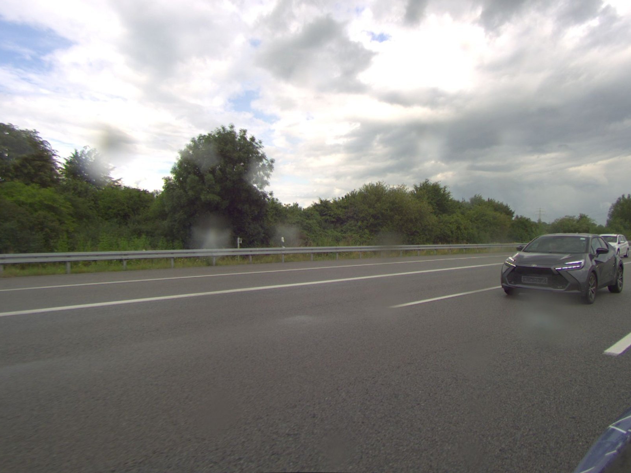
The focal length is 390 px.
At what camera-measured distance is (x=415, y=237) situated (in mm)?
44193

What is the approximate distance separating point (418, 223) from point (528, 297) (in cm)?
3552

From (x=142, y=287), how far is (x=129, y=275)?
3.68m

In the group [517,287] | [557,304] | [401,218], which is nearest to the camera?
[557,304]

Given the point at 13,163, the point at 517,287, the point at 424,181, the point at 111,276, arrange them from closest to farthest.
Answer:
1. the point at 517,287
2. the point at 111,276
3. the point at 13,163
4. the point at 424,181

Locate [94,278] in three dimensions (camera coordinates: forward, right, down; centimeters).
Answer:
(1212, -693, 128)

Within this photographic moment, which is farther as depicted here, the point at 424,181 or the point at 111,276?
the point at 424,181

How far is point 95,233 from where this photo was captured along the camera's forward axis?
86.7ft

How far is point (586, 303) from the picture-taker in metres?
8.44

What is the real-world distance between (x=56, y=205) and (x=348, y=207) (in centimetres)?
2788

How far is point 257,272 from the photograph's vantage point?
1416 centimetres

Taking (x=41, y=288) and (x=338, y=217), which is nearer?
(x=41, y=288)

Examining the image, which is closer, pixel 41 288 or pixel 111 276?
pixel 41 288

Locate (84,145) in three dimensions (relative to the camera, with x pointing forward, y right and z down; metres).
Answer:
(39.60, -23.72, -9.05)

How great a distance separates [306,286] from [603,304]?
22.0ft

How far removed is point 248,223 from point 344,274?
18.5m

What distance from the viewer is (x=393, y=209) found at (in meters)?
43.0

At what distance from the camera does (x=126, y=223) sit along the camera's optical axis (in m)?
32.9

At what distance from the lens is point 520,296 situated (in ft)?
30.8

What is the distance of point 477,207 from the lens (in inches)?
2497

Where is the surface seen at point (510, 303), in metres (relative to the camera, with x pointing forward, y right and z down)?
(8.40, 4.12, 1.36)

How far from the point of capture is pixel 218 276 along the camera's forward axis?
1299 centimetres

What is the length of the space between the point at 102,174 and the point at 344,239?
2668 cm
